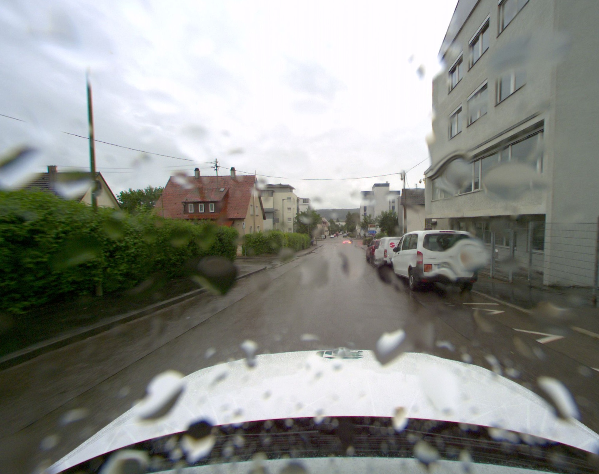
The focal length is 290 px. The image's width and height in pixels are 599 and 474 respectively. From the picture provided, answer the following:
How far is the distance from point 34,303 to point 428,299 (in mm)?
9208

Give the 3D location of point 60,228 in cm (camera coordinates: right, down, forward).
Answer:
(-497, -17, 680)

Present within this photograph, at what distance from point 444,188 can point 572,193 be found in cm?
1223

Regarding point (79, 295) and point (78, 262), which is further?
point (79, 295)

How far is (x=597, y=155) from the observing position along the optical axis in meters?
8.86

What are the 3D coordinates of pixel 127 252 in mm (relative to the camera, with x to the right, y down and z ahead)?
(-4649, 441, 8612)

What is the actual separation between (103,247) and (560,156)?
1470 cm

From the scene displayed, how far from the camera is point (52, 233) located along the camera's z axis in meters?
6.67

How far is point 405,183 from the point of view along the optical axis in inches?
1119

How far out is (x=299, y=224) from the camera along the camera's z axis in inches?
3109

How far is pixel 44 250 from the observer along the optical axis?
6.62 meters

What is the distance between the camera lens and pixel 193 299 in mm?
8643

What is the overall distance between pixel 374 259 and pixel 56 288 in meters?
14.3

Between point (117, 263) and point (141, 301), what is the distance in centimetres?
148

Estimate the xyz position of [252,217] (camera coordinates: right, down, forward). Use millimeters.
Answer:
(-5431, -2249, 35827)

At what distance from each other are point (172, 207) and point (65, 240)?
29.1m

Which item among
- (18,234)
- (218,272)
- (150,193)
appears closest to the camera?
(18,234)

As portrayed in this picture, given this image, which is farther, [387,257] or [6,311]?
[387,257]

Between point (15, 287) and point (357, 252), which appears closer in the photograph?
point (15, 287)

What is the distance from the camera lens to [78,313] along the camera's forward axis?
7.20 meters

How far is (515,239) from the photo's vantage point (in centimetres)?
991

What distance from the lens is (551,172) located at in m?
9.47

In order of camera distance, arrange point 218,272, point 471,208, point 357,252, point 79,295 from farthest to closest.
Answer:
point 357,252 > point 471,208 > point 218,272 > point 79,295
